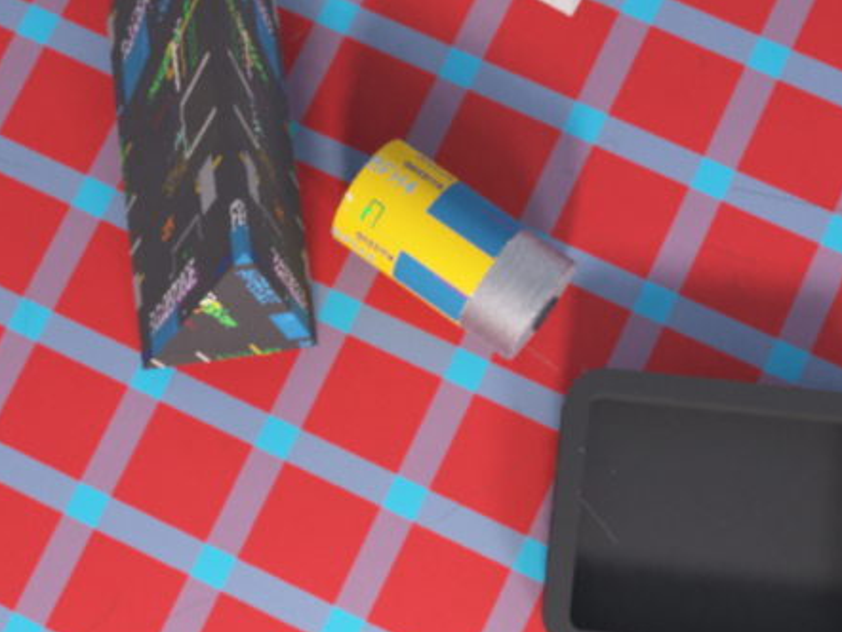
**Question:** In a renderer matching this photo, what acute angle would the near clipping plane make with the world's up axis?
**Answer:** about 77°

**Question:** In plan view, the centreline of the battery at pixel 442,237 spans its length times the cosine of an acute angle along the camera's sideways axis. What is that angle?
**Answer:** about 36°

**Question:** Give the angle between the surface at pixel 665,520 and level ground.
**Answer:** about 0°

